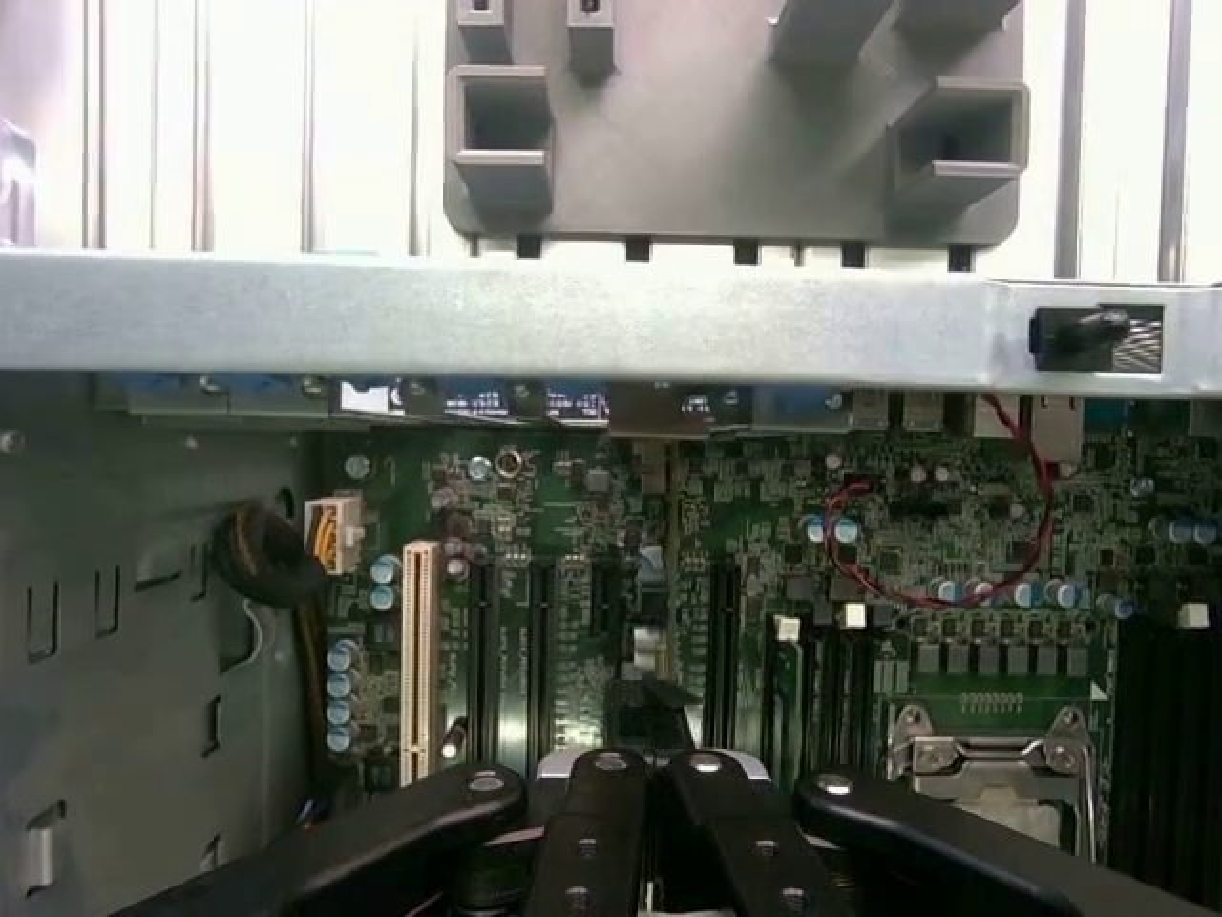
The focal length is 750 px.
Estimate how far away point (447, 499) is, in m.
0.25
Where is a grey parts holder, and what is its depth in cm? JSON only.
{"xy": [736, 115], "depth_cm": 27.3}
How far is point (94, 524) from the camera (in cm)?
15.0
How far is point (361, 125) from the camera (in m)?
0.28
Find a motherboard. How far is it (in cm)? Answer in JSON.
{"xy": [766, 554], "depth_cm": 25.8}
